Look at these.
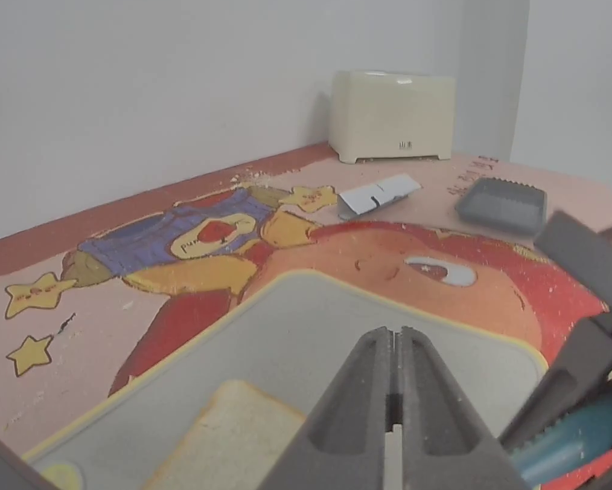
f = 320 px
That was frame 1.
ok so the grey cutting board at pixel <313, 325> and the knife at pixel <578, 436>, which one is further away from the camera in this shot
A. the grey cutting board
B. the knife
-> A
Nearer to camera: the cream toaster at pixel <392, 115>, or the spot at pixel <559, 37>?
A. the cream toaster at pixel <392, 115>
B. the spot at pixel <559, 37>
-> A
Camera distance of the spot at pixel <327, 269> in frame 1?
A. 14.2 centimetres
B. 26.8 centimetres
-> B
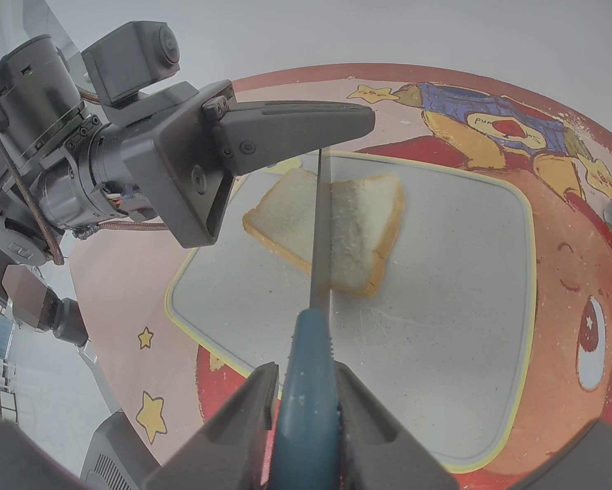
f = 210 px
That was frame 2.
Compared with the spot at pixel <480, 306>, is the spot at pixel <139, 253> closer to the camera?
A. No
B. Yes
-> A
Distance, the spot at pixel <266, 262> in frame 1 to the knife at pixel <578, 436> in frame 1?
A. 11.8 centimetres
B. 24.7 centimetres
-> B
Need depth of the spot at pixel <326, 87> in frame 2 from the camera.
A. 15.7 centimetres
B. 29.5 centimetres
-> B
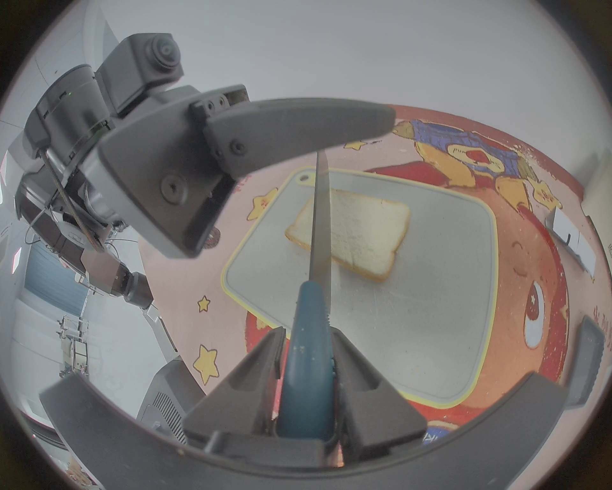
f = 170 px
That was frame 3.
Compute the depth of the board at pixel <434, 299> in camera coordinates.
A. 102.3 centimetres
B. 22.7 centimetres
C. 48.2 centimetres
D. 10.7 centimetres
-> D
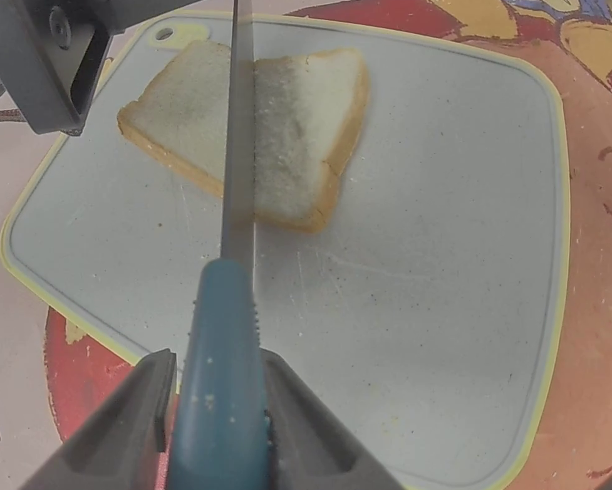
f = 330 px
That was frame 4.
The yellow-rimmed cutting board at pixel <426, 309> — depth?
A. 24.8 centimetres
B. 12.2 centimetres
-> B
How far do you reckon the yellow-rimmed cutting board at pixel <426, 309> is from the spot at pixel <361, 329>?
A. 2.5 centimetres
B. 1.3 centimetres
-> A
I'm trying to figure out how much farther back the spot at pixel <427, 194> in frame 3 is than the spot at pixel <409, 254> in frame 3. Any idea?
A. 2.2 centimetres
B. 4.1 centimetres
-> A
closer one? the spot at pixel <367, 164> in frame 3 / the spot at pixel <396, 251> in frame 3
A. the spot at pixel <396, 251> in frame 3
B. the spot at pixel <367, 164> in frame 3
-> A
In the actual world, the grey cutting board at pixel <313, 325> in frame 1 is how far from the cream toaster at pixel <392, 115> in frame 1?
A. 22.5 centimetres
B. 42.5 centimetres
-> B
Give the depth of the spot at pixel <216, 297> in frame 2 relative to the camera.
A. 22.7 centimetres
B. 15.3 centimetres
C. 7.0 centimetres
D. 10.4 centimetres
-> B
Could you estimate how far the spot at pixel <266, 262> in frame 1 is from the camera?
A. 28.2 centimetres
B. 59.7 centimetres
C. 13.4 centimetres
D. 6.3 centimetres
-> A
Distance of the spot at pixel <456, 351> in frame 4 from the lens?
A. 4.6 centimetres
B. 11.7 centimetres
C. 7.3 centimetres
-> B
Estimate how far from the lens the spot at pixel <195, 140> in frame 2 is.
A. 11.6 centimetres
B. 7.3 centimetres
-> B
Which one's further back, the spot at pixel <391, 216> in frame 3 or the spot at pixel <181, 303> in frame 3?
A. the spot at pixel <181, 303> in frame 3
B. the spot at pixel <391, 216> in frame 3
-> A
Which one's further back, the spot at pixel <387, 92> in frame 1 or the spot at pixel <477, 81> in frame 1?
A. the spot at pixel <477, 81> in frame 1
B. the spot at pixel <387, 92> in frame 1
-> A
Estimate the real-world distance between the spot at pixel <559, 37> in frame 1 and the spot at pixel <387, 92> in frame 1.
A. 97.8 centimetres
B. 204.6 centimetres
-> A
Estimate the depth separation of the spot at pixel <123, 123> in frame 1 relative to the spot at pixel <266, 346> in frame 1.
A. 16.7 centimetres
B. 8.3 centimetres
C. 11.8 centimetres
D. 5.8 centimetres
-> A
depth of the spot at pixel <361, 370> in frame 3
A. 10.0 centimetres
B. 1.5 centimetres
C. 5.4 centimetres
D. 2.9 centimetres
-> C
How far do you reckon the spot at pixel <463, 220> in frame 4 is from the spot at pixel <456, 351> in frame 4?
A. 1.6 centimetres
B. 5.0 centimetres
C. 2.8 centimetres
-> B
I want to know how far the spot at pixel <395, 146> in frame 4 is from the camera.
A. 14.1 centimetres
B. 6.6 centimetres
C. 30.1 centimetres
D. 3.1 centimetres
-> A
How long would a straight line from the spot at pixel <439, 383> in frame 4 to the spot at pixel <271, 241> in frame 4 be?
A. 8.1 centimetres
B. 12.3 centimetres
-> A
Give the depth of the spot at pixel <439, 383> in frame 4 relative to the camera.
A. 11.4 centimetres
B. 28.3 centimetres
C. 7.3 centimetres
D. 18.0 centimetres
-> A
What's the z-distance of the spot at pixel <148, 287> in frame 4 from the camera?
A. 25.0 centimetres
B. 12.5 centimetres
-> B
